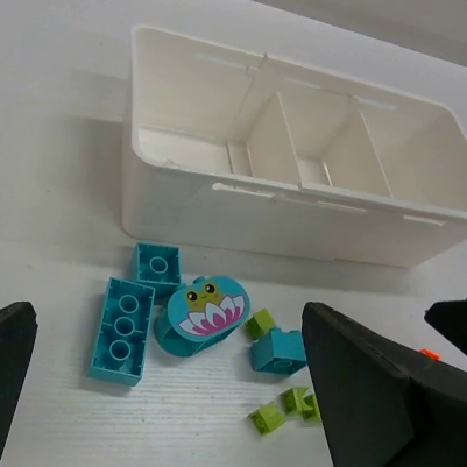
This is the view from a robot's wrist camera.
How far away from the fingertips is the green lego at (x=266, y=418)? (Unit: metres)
0.173 metres
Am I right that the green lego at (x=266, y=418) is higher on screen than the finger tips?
no
